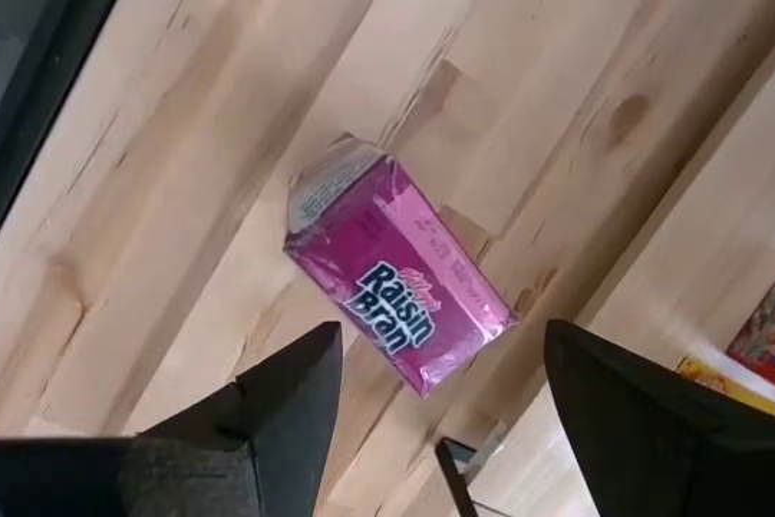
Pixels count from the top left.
The distance from the fingertips to the pink Raisin Bran cereal box at column 396, row 293 is 1.4 inches.
